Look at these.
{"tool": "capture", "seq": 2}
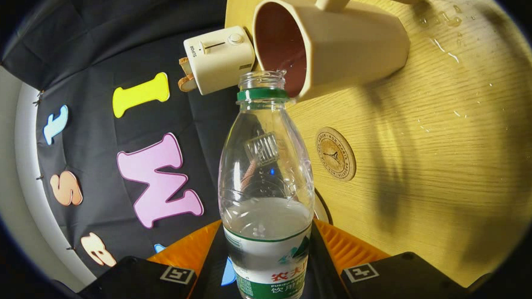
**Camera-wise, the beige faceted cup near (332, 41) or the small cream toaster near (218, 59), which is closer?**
beige faceted cup

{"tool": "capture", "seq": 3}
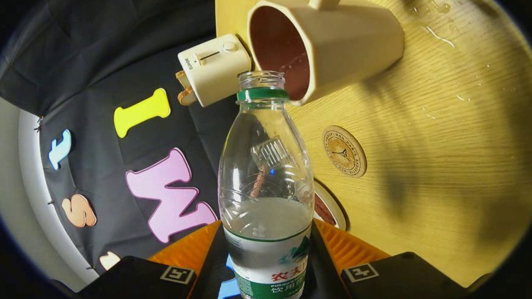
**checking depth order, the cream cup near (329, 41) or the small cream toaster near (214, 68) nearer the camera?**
cream cup

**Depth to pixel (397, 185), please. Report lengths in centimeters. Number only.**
20.4

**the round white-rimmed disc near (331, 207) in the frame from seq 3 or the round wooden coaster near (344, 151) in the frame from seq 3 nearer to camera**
round wooden coaster

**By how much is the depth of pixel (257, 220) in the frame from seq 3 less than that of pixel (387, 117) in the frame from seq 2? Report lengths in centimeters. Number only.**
6.9

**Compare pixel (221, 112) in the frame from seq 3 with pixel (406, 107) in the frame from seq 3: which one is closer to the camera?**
pixel (406, 107) in the frame from seq 3

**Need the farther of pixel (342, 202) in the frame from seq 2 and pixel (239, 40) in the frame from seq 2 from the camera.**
pixel (239, 40) in the frame from seq 2

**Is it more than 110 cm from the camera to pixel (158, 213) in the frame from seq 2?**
No.

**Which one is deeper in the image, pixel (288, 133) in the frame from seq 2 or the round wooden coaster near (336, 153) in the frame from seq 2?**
round wooden coaster near (336, 153) in the frame from seq 2

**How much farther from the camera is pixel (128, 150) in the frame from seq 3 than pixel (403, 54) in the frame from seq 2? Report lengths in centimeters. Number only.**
54.9

